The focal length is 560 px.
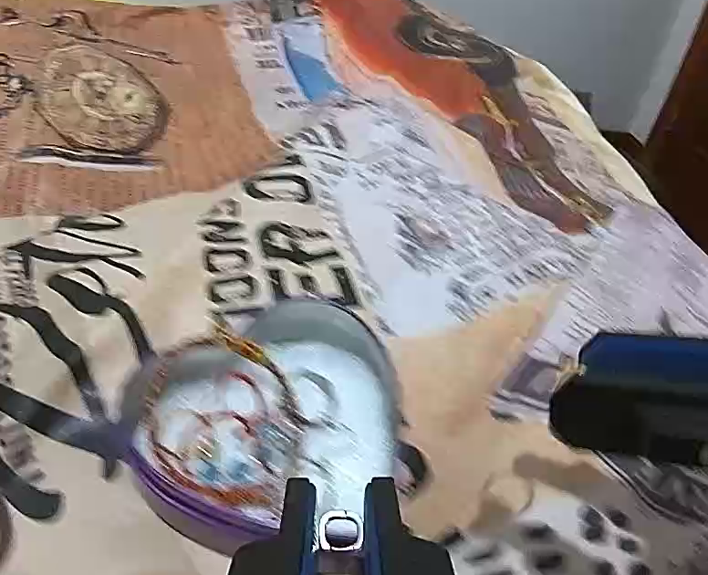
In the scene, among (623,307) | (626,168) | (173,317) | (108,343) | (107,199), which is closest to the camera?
(108,343)

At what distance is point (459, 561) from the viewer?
0.161 m

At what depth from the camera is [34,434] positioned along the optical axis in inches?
7.29

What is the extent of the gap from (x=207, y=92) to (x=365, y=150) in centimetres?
23.9

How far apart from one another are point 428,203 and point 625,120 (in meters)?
2.135

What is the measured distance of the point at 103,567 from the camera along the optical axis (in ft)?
0.525

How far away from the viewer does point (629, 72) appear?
73.74 inches

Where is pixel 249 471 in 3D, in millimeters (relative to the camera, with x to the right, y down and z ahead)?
(-34, 59, 174)

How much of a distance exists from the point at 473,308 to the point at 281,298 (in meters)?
0.092

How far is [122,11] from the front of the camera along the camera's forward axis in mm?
558

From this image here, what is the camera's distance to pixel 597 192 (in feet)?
1.626

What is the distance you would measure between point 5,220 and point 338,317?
286mm

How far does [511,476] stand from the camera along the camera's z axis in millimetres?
181

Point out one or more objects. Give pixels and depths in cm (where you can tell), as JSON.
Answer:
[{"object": "small silver ring", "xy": [341, 530]}, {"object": "purple heart-shaped tin", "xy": [198, 512], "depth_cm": 15.9}]

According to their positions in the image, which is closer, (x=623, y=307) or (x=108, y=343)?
(x=108, y=343)

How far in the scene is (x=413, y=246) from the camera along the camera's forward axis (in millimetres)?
304

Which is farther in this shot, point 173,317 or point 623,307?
point 623,307

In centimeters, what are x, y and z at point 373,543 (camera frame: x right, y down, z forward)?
(0.4, 4.6, 9.3)
